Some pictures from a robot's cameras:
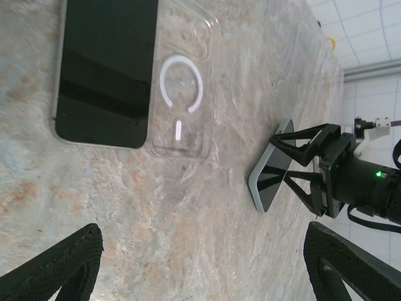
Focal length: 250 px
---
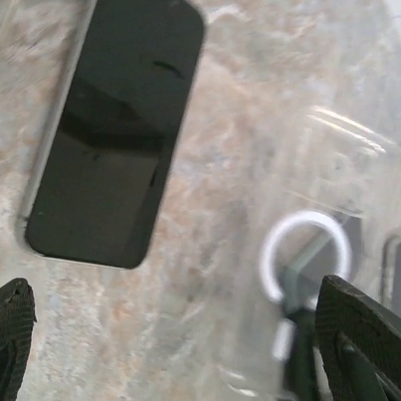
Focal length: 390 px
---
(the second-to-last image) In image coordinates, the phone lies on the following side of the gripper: left.
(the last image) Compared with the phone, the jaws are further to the right in the image.
